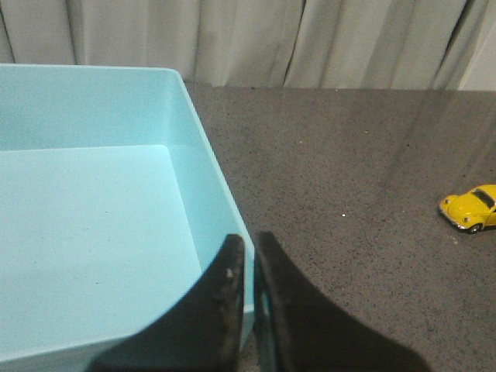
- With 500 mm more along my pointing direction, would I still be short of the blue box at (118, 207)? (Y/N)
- N
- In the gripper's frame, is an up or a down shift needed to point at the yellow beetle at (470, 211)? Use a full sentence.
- To aim directly at the yellow beetle at (470, 211), the end effector must shift, in its own frame, down.
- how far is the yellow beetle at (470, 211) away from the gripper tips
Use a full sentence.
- From the end effector fingertips to the yellow beetle at (470, 211) it is 417 mm.
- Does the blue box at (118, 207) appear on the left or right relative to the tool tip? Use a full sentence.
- To line up with the blue box at (118, 207), the gripper must shift left.
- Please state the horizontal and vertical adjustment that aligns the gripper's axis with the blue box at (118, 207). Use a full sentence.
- Aligning the claw with the blue box at (118, 207) in the end effector's frame takes 128 mm left and 99 mm down.
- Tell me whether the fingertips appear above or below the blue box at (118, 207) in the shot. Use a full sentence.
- The fingertips appear below the blue box at (118, 207) in the shot.
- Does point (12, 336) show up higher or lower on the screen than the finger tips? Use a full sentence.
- Point (12, 336) is lower in the shot.
